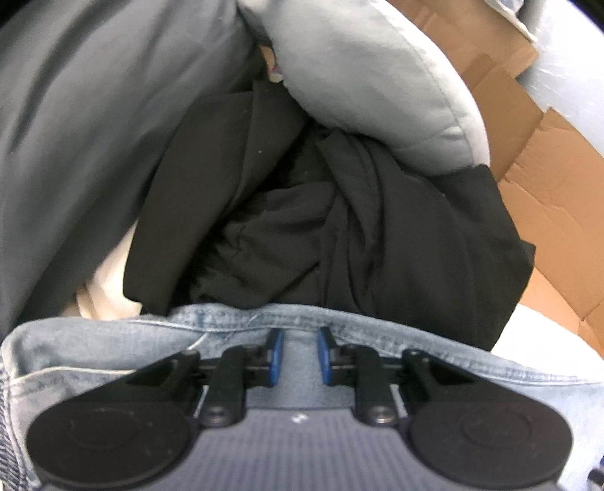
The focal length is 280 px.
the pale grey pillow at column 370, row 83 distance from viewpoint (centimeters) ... 12.8
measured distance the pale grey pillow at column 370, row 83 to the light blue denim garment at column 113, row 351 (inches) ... 8.0
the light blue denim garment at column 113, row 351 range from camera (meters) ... 0.122
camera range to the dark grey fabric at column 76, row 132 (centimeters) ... 8.5
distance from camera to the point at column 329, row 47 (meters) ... 0.121
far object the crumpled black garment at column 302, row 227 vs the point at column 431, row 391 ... crumpled black garment at column 302, row 227
